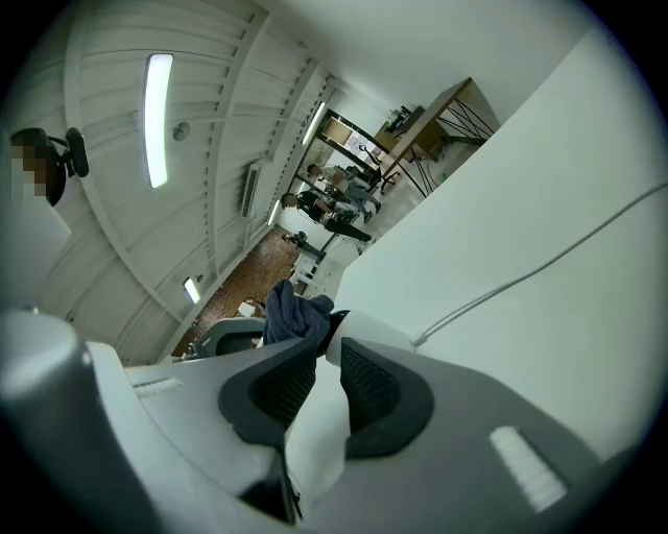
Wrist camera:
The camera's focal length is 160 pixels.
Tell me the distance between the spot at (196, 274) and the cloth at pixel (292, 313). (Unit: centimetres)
I'd say 472.3 cm.

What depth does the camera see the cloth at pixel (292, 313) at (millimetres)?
Depth: 138 mm.

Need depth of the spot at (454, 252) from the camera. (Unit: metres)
Its depth is about 0.198 m.

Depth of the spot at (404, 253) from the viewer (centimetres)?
Roughly 32.1 cm.

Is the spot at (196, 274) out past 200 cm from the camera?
yes

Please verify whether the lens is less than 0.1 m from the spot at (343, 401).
no

